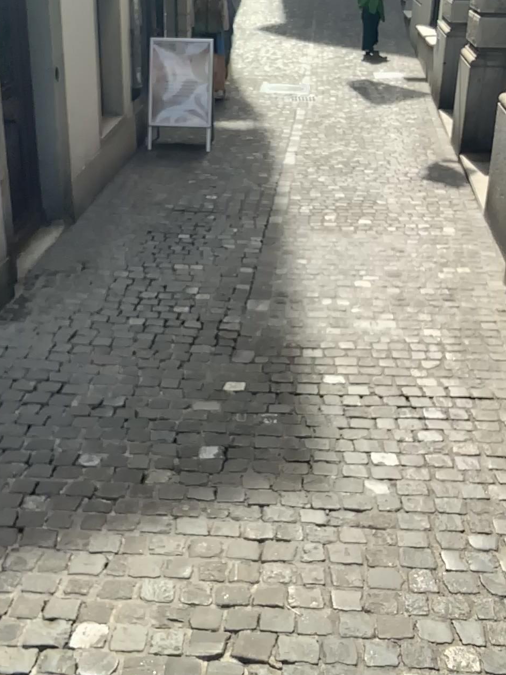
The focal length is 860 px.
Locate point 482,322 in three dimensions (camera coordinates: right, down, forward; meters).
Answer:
(1.22, -0.08, 4.58)

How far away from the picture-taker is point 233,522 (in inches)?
110

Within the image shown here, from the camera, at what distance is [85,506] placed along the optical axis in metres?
2.85

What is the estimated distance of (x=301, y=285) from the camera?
4.98 meters

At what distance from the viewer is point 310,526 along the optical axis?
2779mm

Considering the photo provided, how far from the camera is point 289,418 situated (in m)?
3.52

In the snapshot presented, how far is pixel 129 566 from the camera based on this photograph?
2550mm

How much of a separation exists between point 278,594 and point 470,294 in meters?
2.95

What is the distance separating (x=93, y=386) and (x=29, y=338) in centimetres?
64

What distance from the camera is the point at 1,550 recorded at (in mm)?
2592

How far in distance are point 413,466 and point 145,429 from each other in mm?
1039

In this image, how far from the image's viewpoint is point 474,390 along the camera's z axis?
3801 mm

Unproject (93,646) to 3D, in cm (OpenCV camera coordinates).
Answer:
(-41, 79, 222)

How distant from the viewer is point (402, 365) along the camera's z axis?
4.01 metres

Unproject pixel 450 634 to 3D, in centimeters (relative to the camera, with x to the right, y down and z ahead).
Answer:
(52, 78, 232)
